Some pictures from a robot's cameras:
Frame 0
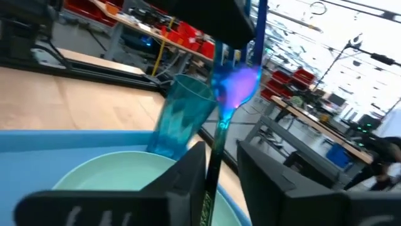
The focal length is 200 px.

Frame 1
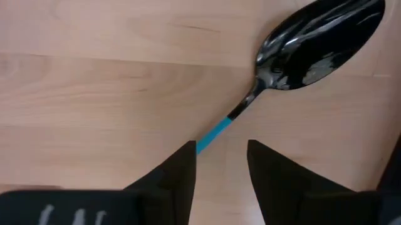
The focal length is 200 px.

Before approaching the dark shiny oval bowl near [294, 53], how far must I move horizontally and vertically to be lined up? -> 39 mm to the right, 48 mm up
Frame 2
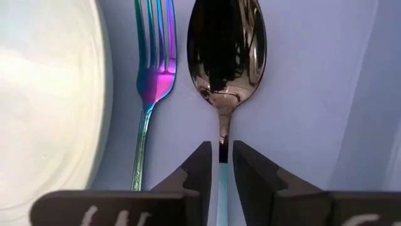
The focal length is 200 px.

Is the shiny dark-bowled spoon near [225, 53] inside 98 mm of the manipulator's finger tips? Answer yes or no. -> yes
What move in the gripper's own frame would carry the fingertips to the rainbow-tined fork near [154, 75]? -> 39 mm to the left, 35 mm up, 26 mm forward
